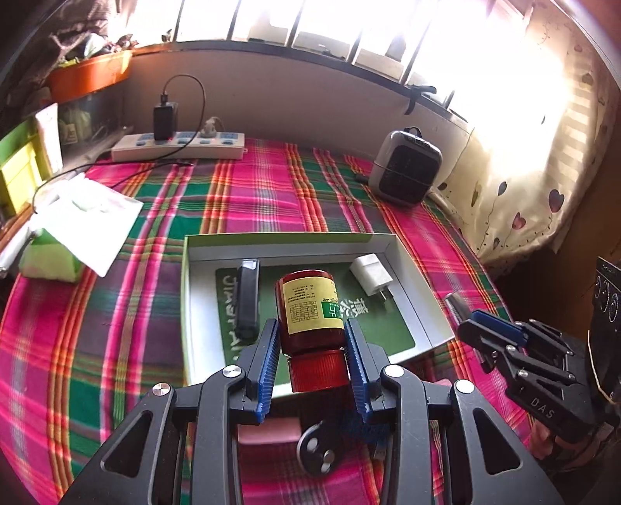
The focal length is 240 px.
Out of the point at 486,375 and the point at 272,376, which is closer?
the point at 272,376

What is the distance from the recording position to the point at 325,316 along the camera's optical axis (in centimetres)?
10.5

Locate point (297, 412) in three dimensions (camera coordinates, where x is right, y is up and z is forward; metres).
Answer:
(-0.010, -0.114, 0.159)

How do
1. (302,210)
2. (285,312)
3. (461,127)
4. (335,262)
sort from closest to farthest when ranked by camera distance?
(285,312) → (335,262) → (302,210) → (461,127)

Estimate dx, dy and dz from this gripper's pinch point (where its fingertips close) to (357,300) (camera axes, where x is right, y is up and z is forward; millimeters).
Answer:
(50, -3, 117)

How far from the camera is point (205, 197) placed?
284 mm

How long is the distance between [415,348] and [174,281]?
0.252 m

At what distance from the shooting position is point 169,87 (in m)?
0.369

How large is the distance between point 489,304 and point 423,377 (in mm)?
223

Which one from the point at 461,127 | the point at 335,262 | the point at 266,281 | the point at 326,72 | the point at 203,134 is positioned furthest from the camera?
the point at 461,127

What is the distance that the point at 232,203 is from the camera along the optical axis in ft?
0.955

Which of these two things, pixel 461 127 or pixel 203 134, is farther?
pixel 461 127

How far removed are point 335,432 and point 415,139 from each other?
423mm

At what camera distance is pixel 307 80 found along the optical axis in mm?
416

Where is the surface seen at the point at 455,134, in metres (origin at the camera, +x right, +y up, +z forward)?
(0.404, 0.361, 0.501)

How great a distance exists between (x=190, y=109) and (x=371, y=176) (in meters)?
0.441

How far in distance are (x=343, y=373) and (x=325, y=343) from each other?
0.016m

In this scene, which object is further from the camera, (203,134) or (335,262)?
(203,134)

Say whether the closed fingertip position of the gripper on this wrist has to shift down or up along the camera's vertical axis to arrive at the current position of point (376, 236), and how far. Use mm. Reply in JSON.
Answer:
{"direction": "up", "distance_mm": 68}

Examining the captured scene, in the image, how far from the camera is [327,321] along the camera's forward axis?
0.341 feet

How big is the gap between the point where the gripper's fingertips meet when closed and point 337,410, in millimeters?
95

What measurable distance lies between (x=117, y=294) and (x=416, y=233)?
16.94 inches

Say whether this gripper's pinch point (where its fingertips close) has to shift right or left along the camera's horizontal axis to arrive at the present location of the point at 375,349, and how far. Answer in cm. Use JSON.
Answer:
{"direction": "right", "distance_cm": 2.8}

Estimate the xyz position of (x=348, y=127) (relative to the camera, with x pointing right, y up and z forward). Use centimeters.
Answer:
(9.3, 32.5, 50.0)

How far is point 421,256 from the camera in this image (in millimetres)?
340

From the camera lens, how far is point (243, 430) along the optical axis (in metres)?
0.122

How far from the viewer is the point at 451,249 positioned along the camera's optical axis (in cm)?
38.8
